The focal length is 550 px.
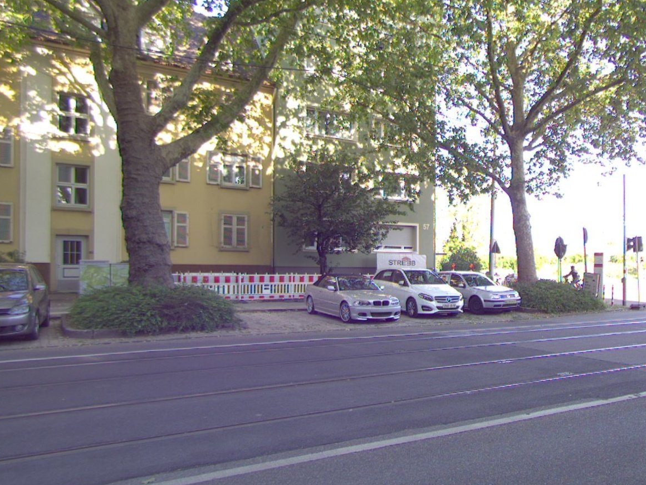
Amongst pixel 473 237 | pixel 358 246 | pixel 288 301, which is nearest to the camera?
pixel 288 301

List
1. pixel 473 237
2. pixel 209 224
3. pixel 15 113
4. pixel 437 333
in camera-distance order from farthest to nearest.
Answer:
pixel 473 237 > pixel 209 224 > pixel 15 113 > pixel 437 333

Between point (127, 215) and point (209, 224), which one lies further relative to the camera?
point (209, 224)

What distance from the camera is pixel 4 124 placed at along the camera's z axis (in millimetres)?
24511

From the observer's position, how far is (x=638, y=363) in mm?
7446

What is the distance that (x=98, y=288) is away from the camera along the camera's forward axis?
48.7 ft

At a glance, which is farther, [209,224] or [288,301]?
[209,224]

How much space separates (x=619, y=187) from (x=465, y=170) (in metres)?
8.22

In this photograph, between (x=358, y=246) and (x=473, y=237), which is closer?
(x=358, y=246)

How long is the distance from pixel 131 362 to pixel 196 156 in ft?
65.6

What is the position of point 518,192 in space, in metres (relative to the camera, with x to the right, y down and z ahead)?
(8.04, -2.01, 21.78)

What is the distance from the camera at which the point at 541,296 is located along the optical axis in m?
19.0

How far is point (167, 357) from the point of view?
8787 millimetres

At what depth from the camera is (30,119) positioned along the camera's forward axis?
24714 mm

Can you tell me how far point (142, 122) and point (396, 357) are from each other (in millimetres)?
9937

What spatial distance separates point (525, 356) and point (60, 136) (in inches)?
896

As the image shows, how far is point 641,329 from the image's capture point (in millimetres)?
11527

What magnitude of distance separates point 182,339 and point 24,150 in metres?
17.0

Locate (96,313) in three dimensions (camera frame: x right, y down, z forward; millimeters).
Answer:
(-5049, 1570, 13344)

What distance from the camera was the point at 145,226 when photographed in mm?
14924

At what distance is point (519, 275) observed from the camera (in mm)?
21192

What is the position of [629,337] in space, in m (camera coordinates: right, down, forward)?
(6.09, 1.82, 10.10)

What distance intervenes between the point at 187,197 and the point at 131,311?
568 inches
